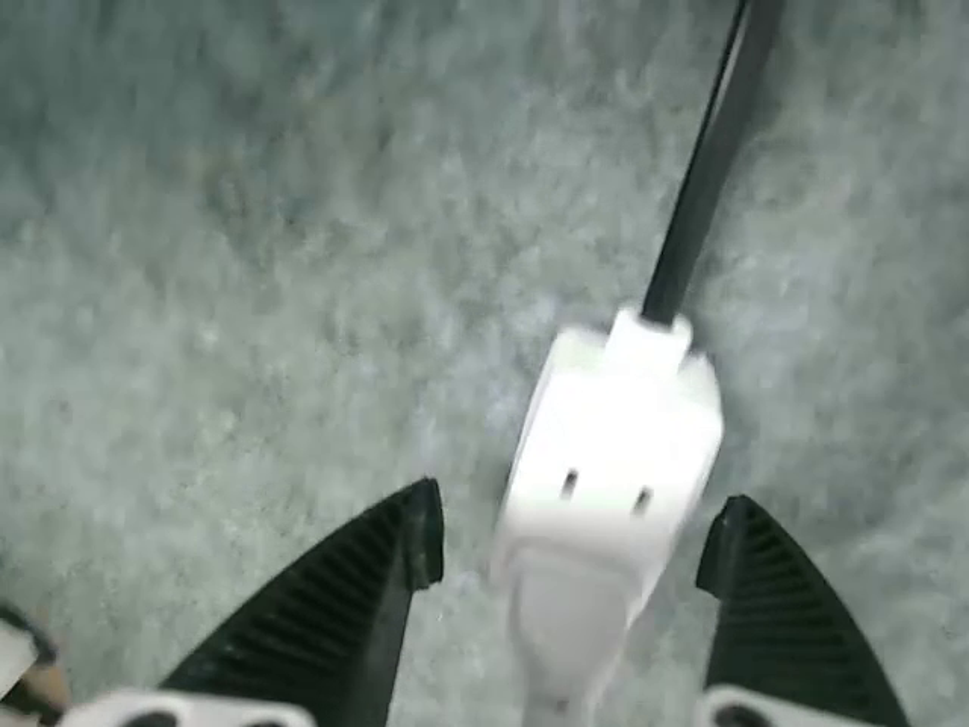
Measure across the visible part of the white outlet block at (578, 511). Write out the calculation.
Actual size ≈ 3.1 cm
Opposite edges: (506, 487), (674, 543)
Apparent size = √((674 − 506)² + (543 − 487)²) = 177 px
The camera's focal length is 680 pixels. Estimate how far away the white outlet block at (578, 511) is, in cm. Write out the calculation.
Distance = focal length × actual size ÷ apparent size = 680 × 3.1 ÷ 177 = 11.9 cm
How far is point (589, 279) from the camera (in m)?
0.120
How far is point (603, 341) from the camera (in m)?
0.115
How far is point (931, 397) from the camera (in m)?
0.119
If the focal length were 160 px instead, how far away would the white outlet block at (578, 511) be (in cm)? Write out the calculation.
Distance = focal length × actual size ÷ apparent size = 160 × 3.1 ÷ 177 = 2.8 cm
